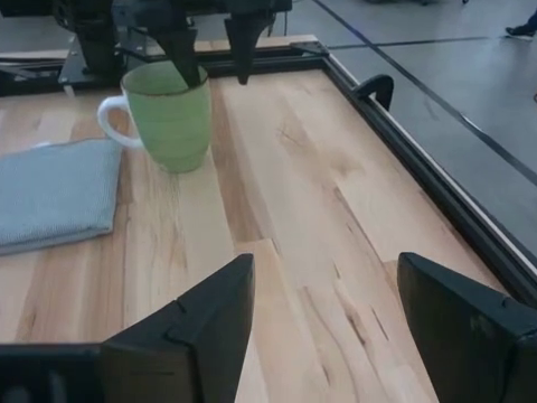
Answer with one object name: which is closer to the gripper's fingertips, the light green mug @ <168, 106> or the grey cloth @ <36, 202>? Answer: The light green mug.
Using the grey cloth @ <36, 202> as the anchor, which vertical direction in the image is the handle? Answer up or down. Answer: Up.
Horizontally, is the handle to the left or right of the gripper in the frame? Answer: Left.
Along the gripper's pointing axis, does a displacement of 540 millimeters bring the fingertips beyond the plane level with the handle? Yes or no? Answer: Yes.
